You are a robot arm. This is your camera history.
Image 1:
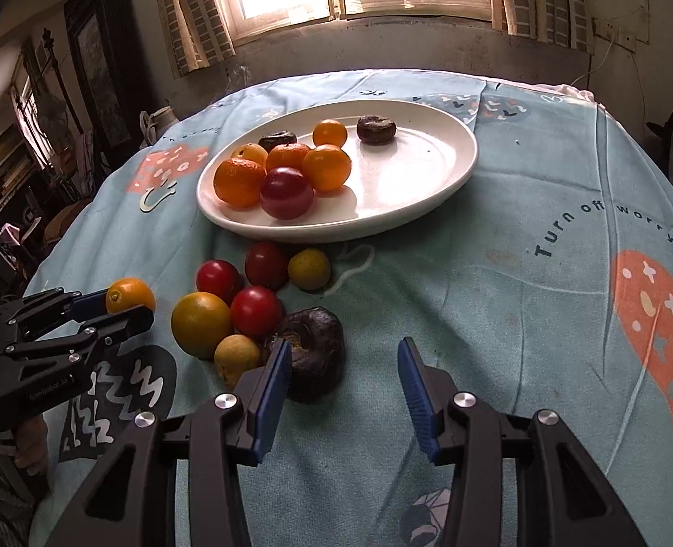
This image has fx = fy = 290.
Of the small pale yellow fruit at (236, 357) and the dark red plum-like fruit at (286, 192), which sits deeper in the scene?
dark red plum-like fruit
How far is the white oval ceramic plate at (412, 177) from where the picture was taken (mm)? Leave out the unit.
231
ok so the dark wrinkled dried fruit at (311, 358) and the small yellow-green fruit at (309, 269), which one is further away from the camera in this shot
small yellow-green fruit
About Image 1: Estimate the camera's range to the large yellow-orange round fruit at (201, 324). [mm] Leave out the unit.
145
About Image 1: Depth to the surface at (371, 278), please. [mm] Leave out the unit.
175
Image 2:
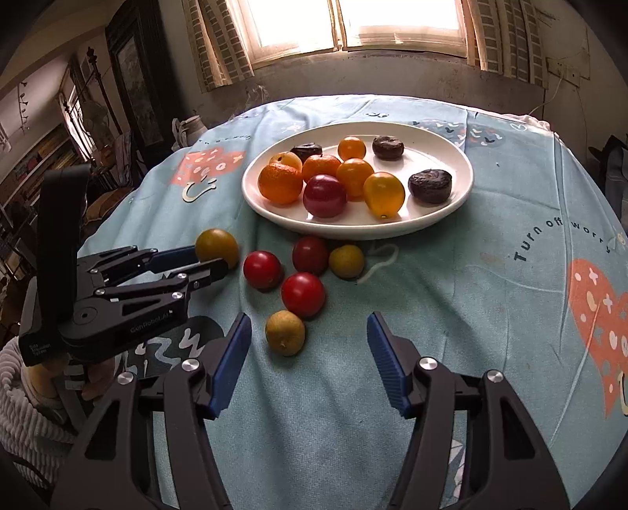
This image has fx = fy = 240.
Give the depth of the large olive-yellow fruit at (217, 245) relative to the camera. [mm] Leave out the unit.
196
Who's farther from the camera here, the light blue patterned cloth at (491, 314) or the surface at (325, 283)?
surface at (325, 283)
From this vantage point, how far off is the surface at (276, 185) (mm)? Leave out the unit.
225
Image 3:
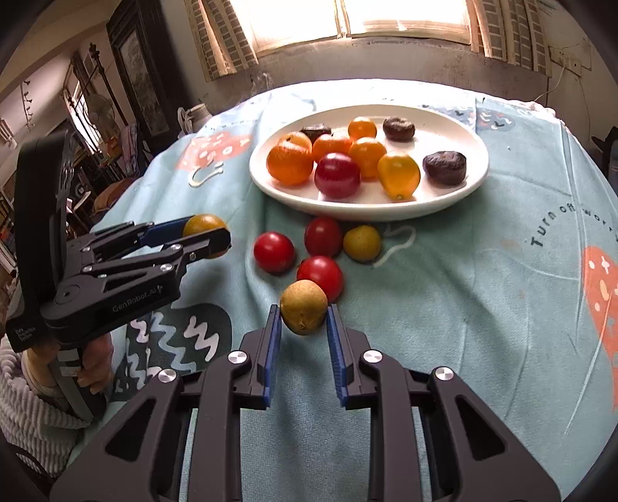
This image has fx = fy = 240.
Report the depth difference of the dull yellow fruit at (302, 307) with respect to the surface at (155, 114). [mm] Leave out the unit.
-1113
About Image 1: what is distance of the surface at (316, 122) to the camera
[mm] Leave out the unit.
324
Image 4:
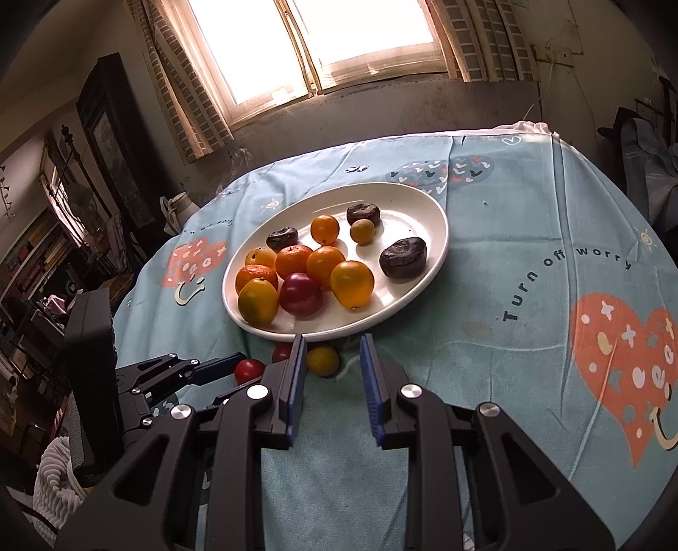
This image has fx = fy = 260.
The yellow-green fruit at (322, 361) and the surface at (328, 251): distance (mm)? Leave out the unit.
106
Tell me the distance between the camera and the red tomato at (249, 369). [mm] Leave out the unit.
196
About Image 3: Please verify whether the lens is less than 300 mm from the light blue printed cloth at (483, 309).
yes
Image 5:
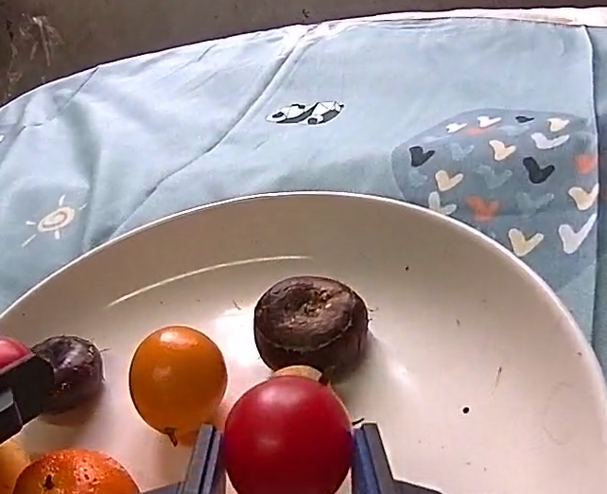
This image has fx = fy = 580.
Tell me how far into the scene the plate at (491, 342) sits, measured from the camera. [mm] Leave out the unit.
190
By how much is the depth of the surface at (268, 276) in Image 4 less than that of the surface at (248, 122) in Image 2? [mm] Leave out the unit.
287
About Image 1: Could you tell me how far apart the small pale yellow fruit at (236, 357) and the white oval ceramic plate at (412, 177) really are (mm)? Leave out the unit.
193
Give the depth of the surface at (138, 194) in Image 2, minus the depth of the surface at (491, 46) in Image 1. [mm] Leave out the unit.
-298
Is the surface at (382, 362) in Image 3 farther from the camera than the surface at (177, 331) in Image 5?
no
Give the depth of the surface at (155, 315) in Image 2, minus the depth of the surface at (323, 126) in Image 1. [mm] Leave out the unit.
-152
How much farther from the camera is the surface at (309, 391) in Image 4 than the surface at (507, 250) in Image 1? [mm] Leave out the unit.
30
